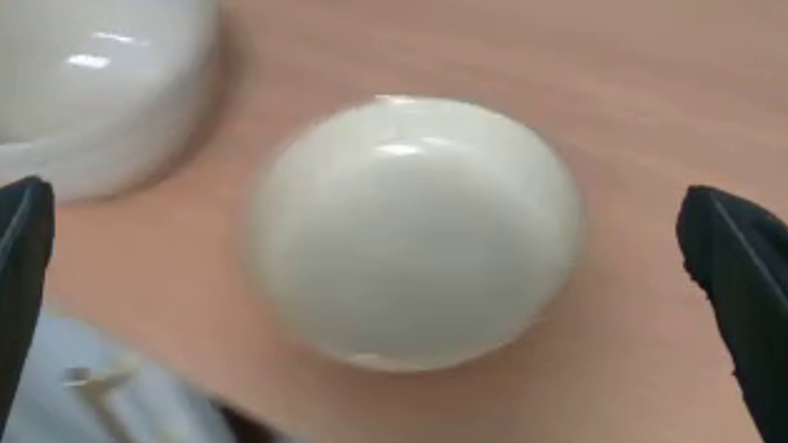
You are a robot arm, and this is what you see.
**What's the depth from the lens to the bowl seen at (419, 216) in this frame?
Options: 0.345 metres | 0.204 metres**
0.345 metres

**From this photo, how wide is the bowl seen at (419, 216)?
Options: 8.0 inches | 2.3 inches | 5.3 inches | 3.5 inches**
5.3 inches

